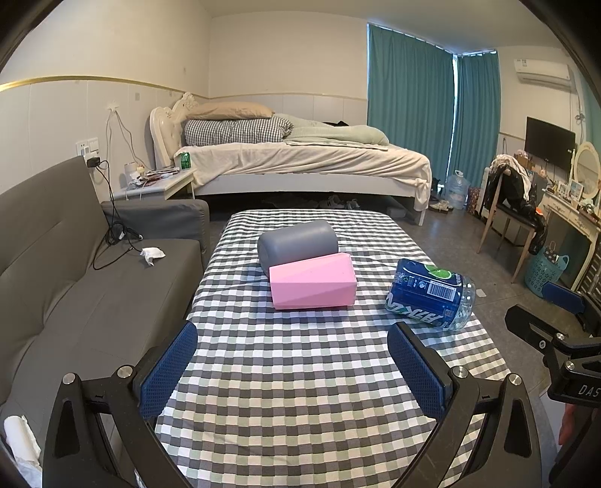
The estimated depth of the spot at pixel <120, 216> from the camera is 820 mm.
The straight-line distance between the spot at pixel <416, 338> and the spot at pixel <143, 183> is 1370 mm.
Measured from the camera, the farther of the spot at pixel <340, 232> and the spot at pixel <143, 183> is the spot at pixel <143, 183>.
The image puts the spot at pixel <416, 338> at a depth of 87 mm.
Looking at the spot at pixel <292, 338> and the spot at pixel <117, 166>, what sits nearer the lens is the spot at pixel <292, 338>.
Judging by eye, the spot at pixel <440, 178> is 3107 mm from the camera.
